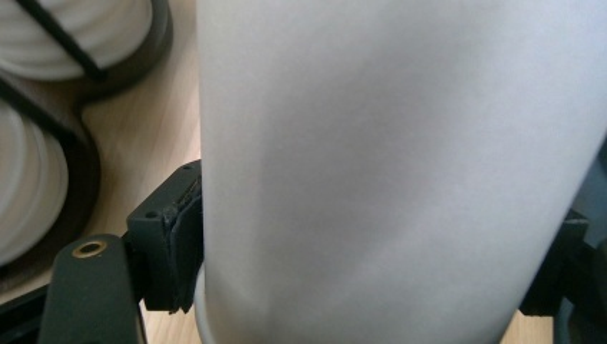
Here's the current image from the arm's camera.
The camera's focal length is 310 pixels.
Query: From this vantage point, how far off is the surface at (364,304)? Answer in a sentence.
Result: From the lens, the surface at (364,304) is about 2.2 in away.
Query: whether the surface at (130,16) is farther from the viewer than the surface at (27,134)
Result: yes
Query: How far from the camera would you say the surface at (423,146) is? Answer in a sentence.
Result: Looking through the camera, the surface at (423,146) is about 1.8 in away.
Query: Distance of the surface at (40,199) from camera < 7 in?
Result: yes
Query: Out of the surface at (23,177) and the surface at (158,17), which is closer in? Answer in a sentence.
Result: The surface at (23,177) and the surface at (158,17) differ in depth, and the closer of them is the surface at (23,177).
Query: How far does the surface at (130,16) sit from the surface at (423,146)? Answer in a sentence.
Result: The segment joining the surface at (423,146) and the surface at (130,16) has a length of 6.7 in.
